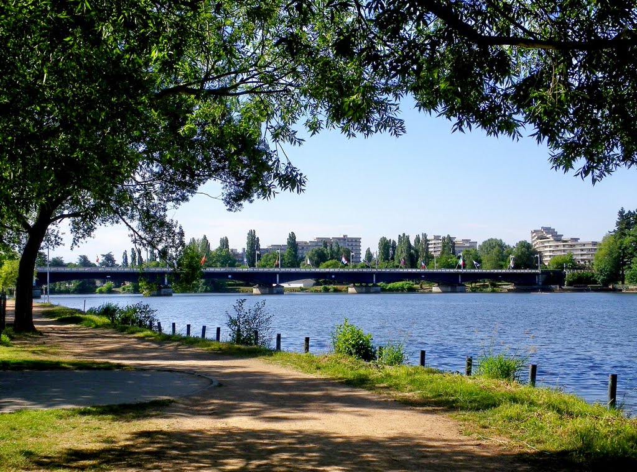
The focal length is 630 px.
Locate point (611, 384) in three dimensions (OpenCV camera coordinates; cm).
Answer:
(578, 292, 1241)

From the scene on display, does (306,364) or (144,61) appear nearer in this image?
(144,61)

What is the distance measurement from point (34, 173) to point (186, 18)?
3.66 metres

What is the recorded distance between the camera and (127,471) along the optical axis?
686 cm

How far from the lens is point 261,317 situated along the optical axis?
996 inches

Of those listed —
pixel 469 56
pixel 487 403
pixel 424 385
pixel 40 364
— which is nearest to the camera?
pixel 469 56

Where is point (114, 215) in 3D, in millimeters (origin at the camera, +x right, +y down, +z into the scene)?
(-8364, -853, 25781)

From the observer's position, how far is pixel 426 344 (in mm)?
28156

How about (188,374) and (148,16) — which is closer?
(148,16)

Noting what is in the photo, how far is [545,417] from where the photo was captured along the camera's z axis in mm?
9562

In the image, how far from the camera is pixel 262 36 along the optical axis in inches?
536

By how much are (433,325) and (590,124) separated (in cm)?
3314

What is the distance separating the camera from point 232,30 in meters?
14.7

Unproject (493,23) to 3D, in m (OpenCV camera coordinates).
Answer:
(2.36, -2.87, 8.48)

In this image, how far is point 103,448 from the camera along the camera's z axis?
779cm

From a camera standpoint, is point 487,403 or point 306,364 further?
point 306,364

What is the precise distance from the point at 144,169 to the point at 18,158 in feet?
42.2

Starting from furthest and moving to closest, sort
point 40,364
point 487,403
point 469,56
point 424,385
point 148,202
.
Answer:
point 148,202 → point 40,364 → point 424,385 → point 487,403 → point 469,56

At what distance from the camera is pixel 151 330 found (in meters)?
30.6

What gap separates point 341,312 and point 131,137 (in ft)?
168

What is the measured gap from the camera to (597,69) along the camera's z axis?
8609 mm

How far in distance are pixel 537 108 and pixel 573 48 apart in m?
1.14

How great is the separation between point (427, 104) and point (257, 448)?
527 centimetres
